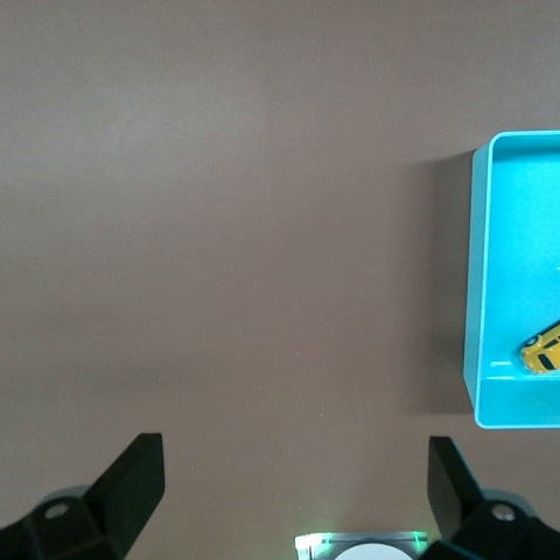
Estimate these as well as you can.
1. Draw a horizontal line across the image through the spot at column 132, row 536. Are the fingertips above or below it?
Above
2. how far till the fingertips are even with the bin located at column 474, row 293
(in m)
0.359 m
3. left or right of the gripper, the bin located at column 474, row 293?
Right
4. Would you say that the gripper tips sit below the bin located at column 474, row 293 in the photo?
Yes
